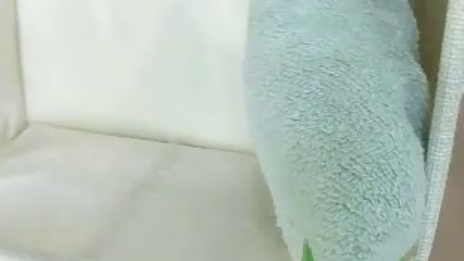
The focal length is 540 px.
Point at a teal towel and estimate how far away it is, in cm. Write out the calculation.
Position in the image: (334, 76)
Endpoints: (248, 114), (427, 93)
Span in pixels = √((427 - 248)² + (114 - 93)²) = 180 px
Physical span ≈ 5.7 cm
Depth = focal length × physical span / span in pixels = 540 × 5.7 / 180 = 17.1 cm
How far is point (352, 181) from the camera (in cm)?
13.6
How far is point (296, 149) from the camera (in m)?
0.149
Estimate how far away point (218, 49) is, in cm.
31.4
